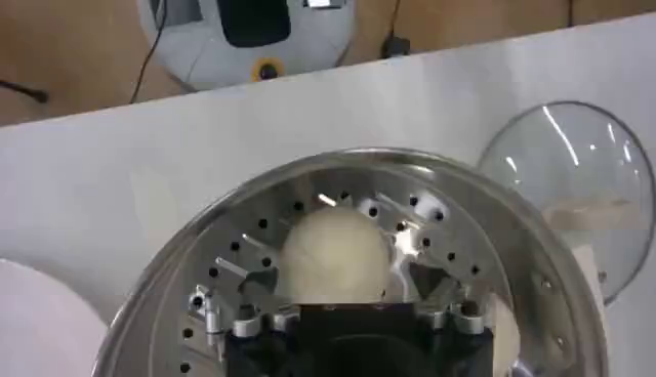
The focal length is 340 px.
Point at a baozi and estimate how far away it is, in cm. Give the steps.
Position in the image: (333, 251)
Opposite edges: (280, 254), (390, 254)
Apparent span = 390 − 280 = 110 px
Real span ≈ 7.3 cm
Distance from the camera = focal length × real span / apparent span = 340 × 7.3 / 110 = 22.6 cm
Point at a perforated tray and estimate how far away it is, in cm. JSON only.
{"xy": [231, 256], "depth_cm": 23.4}
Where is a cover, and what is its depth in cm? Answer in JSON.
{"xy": [574, 183], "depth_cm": 46.1}
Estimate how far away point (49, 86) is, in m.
0.976
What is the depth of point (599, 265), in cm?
45.3
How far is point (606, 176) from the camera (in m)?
0.471
